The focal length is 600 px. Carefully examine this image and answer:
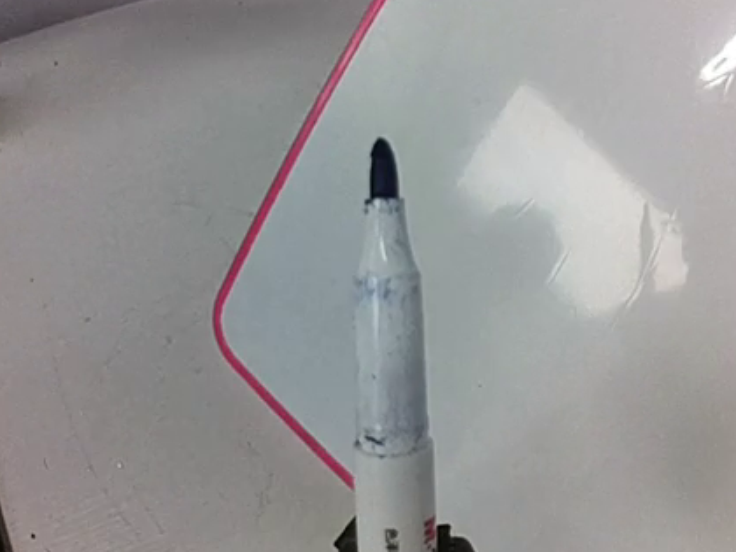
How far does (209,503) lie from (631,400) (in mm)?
206

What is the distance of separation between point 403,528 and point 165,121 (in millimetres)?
432

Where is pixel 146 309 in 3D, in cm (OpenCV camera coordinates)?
(-13.3, 2.0, 34.6)

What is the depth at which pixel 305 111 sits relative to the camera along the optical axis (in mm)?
460

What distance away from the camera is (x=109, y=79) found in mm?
469

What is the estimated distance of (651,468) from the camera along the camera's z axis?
0.201m

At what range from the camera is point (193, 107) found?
0.452 m

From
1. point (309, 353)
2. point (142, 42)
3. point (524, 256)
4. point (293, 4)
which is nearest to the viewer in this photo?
point (524, 256)

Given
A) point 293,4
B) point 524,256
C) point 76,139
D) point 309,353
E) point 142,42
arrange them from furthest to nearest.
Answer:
point 293,4
point 142,42
point 76,139
point 309,353
point 524,256

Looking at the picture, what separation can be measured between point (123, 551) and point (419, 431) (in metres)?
0.261

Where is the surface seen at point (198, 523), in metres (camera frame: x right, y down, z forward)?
(-0.085, 0.123, 0.277)

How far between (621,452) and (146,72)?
0.460m

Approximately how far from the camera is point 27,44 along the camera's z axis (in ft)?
1.635

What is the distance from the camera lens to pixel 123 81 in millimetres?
467

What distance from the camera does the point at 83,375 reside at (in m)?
0.316

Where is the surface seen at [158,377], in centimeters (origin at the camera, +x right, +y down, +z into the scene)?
(-11.7, 5.7, 32.1)

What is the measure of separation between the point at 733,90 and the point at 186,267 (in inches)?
12.22

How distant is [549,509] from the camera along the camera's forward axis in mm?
224

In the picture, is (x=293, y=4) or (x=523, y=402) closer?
(x=523, y=402)

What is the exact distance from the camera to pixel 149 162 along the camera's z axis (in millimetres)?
415

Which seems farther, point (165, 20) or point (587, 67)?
point (165, 20)

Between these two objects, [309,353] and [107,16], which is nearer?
[309,353]

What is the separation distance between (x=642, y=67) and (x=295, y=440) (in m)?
0.240
